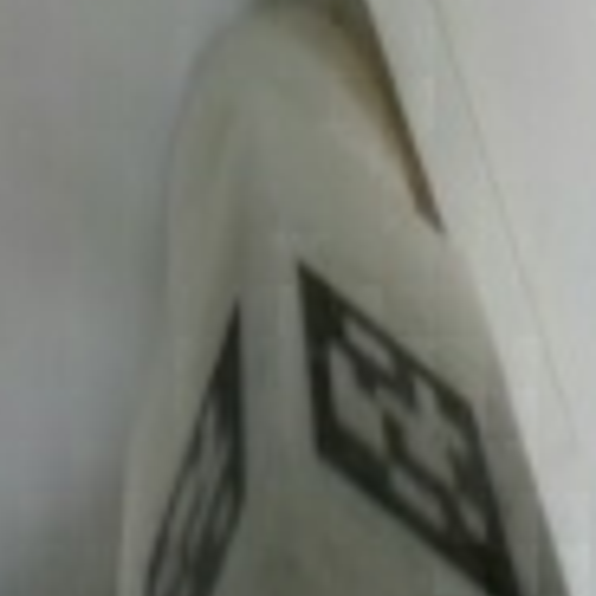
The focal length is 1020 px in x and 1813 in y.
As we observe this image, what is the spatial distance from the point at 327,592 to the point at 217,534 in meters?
0.017

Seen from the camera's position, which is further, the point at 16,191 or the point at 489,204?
the point at 16,191

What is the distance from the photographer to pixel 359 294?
10.4cm

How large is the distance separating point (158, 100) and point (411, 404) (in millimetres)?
62

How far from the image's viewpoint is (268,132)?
11.6 cm

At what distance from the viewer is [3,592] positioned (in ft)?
0.538

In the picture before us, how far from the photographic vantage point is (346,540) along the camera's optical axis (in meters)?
0.077

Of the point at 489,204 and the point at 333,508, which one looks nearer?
the point at 333,508

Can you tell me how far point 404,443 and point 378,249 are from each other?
0.079ft

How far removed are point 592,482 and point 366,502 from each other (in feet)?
0.212

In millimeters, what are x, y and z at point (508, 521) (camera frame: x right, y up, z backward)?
(19, -11, -95)

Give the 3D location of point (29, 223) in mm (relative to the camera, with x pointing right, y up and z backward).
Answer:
(-39, 6, -149)

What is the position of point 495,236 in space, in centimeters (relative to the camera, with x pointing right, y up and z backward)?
(2.5, 0.4, -12.7)

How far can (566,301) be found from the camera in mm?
130

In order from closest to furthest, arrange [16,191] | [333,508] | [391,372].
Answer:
[333,508], [391,372], [16,191]

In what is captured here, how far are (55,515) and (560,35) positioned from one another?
0.088 m

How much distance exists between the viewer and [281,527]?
0.074 meters

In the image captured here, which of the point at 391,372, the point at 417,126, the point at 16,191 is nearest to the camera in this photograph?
the point at 391,372

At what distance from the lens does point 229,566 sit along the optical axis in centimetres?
8.0

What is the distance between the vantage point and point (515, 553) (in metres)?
0.092

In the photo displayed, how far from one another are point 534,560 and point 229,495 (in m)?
0.029

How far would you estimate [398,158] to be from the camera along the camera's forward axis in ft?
0.432

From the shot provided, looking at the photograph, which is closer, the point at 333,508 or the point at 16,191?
the point at 333,508
